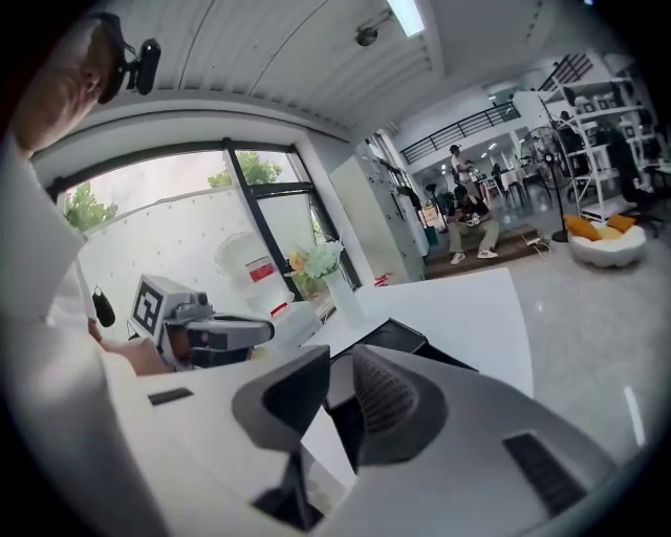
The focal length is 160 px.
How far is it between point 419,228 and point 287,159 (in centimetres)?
229.4

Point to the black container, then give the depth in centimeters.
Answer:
[396, 339], 33.6 centimeters

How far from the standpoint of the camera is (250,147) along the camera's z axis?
1.430 m

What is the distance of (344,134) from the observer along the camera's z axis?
7.575ft

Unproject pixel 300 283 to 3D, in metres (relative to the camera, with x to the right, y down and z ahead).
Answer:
(-0.433, 0.195, 1.678)

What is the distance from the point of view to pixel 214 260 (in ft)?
3.458

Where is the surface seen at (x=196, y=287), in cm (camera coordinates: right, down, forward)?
(-106.4, 16.4, 92.6)

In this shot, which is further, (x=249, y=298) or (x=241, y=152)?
(x=241, y=152)

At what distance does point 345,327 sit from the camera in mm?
623

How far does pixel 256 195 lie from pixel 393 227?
4.907 ft

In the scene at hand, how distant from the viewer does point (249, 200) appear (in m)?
1.287

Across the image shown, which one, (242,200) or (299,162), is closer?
(242,200)

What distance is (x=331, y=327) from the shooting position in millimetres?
675

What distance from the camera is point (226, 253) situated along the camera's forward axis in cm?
69.9

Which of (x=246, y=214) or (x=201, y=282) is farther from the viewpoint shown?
(x=246, y=214)

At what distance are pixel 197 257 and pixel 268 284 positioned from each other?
75.8 centimetres

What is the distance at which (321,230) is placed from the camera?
203.9 centimetres

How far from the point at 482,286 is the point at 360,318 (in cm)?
45.5
